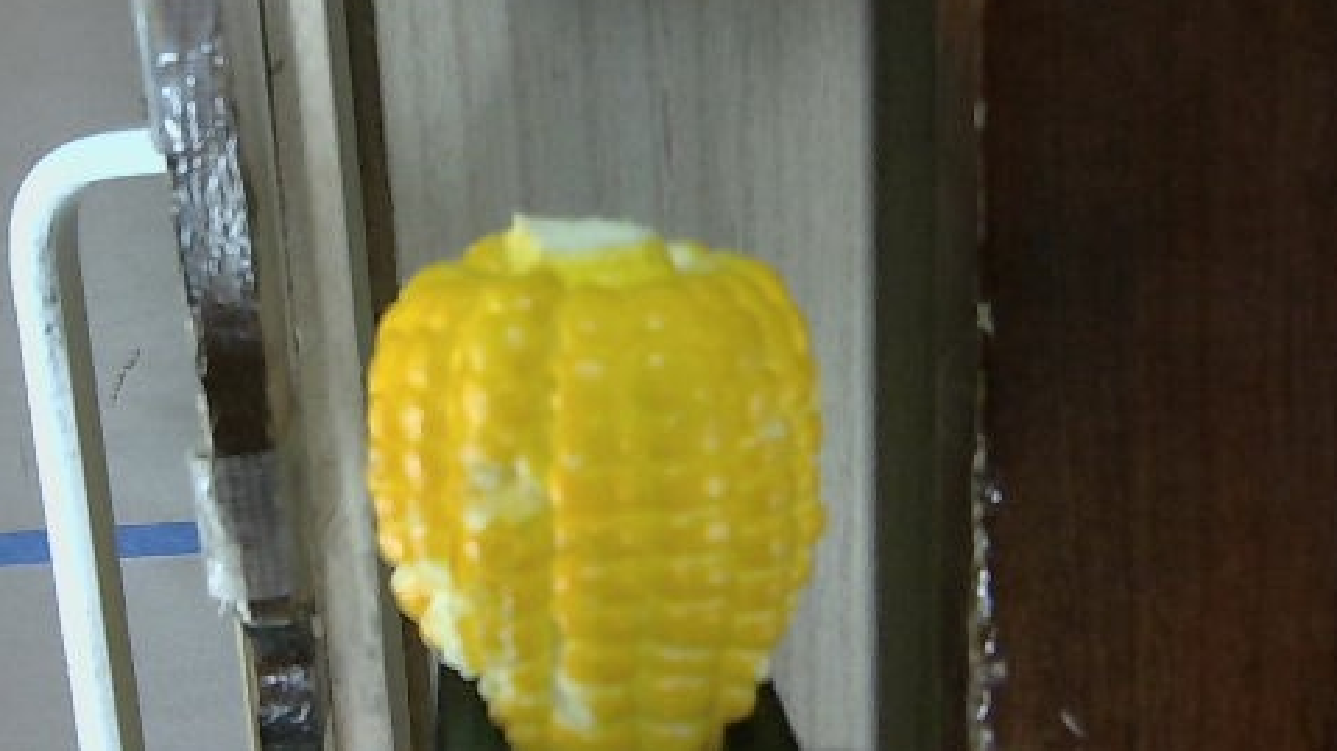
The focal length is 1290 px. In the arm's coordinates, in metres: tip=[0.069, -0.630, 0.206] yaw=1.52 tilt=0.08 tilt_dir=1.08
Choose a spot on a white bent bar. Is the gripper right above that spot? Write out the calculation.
White bent bar: pixel (43, 224)
Going straight down, the gripper lands at: (489, 331)
Error right in the image ≈ -0.080 m
Error up in the image ≈ 0.053 m
Image right, in the arm's axes = (cos(yaw), sin(yaw)) = (cos(1.52), sin(1.52)) = (0.051, 0.999)
Image up, in the arm's axes = (-sin(yaw), cos(yaw)) = (-0.999, 0.051)
Move = error right × image right + error up × image up = -0.080 × (0.051, 0.999) + 0.053 × (-0.999, 0.051) = (-0.057, -0.077) m
Target = tip + move = (0.069, -0.630) + (-0.057, -0.077) = (0.012, -0.707) m
Distance to move = √((-0.057)² + (-0.077)²) = 0.096 m
Lined up (within 0.02 m)? 0.096 ≥ 0.02, so no
